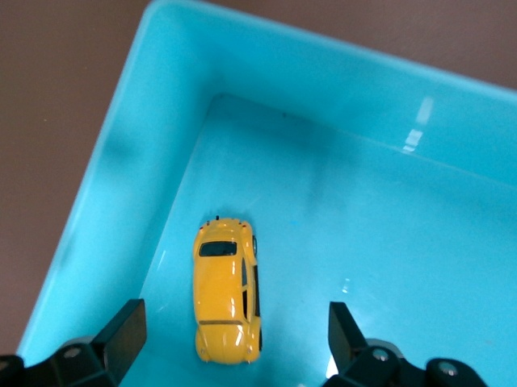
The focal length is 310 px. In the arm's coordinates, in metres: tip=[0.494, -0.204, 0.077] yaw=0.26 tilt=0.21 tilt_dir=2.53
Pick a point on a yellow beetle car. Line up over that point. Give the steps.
Yellow beetle car: pixel (227, 306)
Spot straight below the gripper: (256, 281)
Error right in the picture ≈ -0.018 m
Error up in the picture ≈ -0.012 m
Picture right, in the arm's axes = (cos(yaw), sin(yaw)) = (cos(0.26), sin(0.26)) = (0.966, 0.257)
Picture up, in the arm's axes = (-sin(yaw), cos(yaw)) = (-0.257, 0.966)
Move = error right × picture right + error up × picture up = -0.018 × (0.966, 0.257) + (-0.012) × (-0.257, 0.966) = (-0.014, -0.016) m
Goal = tip + move = (0.494, -0.204) + (-0.014, -0.016) = (0.480, -0.220) m
Length of the move = √((-0.014)² + (-0.016)²) = 0.021 m
Lined up before moving (within 0.02 m)? 0.021 ≥ 0.02, so no
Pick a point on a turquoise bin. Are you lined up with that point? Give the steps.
Turquoise bin: pixel (367, 163)
Spot straight below the gripper: (256, 281)
Error right in the picture ≈ 0.083 m
Error up in the picture ≈ 0.087 m
Picture right, in the arm's axes = (cos(yaw), sin(yaw)) = (cos(0.26), sin(0.26)) = (0.966, 0.257)
Picture up, in the arm's axes = (-sin(yaw), cos(yaw)) = (-0.257, 0.966)
Move = error right × picture right + error up × picture up = 0.083 × (0.966, 0.257) + 0.087 × (-0.257, 0.966) = (0.058, 0.105) m
Goal = tip + move = (0.494, -0.204) + (0.058, 0.105) = (0.552, -0.099) m
Length of the move = √(0.058² + 0.105²) = 0.120 m
Lined up (within 0.02 m)? 0.120 ≥ 0.02, so no
